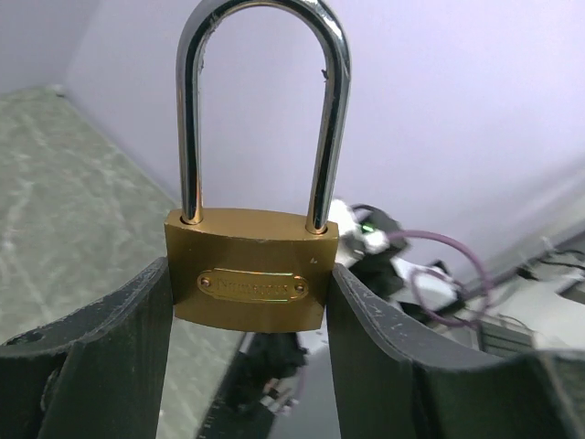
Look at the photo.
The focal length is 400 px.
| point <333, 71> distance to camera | 0.111 meters. |
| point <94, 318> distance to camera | 0.084 meters. |
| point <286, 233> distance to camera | 0.127 meters. |
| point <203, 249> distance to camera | 0.125 meters. |
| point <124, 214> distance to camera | 0.819 meters. |
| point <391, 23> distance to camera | 0.736 meters. |
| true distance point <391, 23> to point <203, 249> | 0.745 meters. |
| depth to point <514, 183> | 0.833 meters. |
